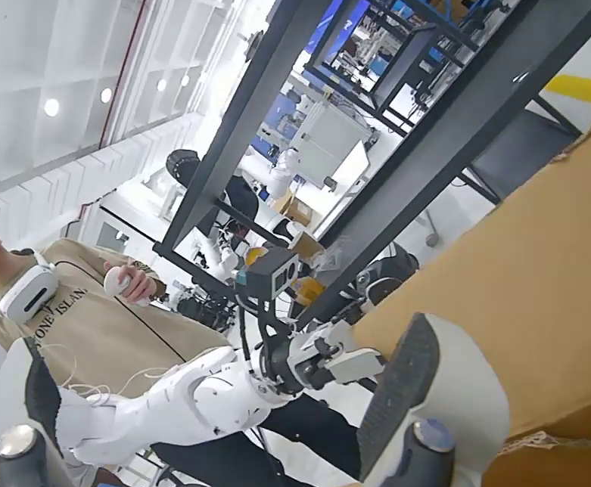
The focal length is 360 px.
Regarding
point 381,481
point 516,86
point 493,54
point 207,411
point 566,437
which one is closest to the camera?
point 381,481

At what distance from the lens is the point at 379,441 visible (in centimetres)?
8.4

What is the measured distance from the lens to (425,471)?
69 mm

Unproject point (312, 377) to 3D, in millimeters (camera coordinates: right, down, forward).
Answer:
(16, 129, 345)

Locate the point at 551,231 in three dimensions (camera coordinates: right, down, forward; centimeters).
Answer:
(13.9, -0.6, 22.3)

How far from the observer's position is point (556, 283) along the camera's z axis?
220mm

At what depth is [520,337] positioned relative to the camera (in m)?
0.231

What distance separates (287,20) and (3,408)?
581mm

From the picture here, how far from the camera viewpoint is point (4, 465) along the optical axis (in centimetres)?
5.9

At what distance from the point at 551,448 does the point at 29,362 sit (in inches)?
10.94

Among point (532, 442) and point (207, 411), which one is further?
point (207, 411)

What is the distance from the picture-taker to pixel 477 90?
0.704 meters

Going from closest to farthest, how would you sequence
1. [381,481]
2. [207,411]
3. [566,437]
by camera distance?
[381,481], [566,437], [207,411]

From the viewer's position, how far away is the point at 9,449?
61mm

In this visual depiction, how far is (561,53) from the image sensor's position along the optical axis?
53.7 centimetres

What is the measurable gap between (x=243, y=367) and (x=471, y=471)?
0.373 metres

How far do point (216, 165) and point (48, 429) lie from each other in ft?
1.930

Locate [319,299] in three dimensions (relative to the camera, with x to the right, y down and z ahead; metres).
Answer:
(0.042, 0.108, 0.703)

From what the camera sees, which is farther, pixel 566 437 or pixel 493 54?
pixel 493 54

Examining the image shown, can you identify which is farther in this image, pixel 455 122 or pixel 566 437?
pixel 455 122

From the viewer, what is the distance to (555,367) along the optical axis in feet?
0.714
